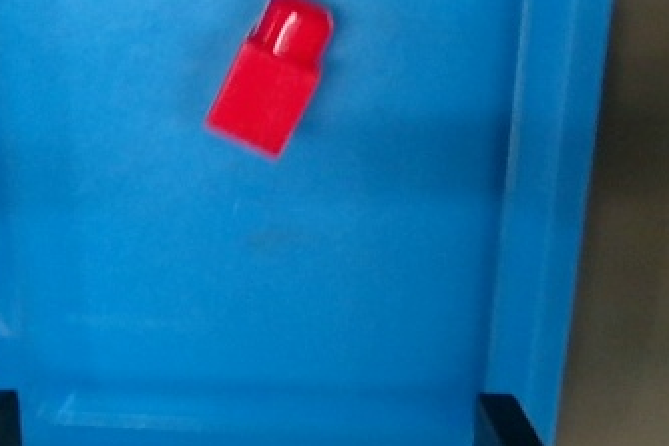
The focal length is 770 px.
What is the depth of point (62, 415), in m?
0.373
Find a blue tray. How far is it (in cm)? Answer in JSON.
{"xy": [223, 327], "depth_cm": 35.5}
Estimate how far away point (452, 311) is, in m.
0.346
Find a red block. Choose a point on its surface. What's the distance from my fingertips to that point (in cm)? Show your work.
Where the fingertips would meet: pixel (246, 439), depth ≈ 16.4 cm
Red block: pixel (273, 78), depth ≈ 28.8 cm
Ahead = object depth - fingertip depth = 28.8 - 16.4 = 12.4 cm
Right of the fingertips ≈ 0.2 cm
Down from the fingertips ≈ -8.8 cm
Straight-line distance = √(ahead² + right² + down²) = √(12.4² + 0.2² + (-8.8)²) = 15.2 cm
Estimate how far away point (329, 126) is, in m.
0.323
